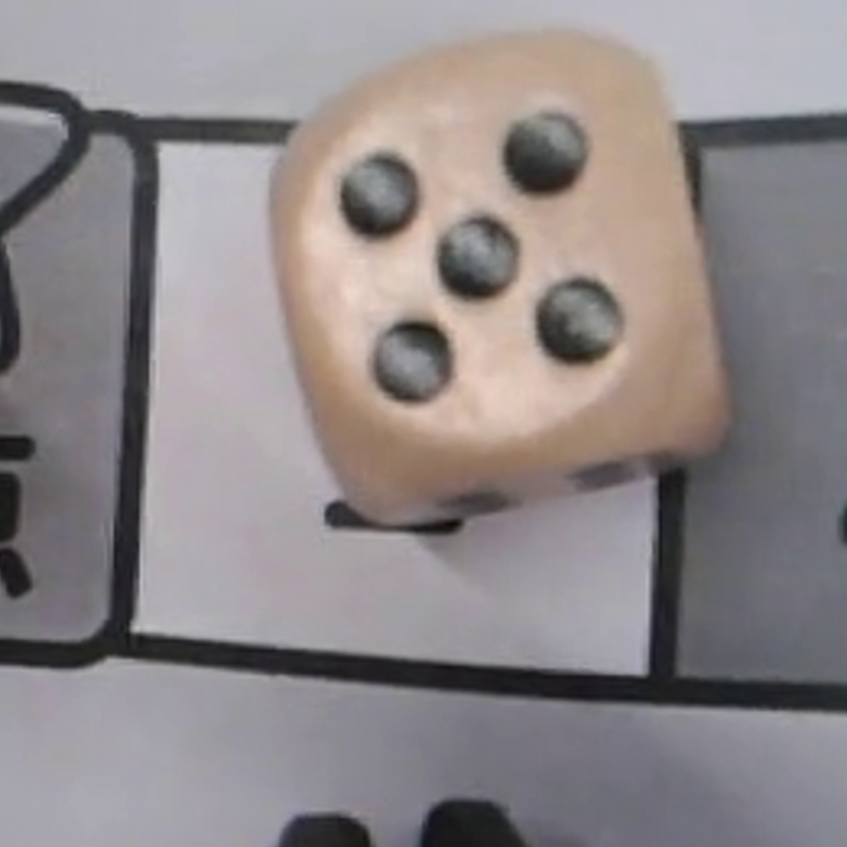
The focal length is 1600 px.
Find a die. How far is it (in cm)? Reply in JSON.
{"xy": [481, 215], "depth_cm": 10.7}
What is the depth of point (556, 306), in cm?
10.6
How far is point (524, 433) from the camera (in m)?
0.107
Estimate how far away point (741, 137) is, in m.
0.133
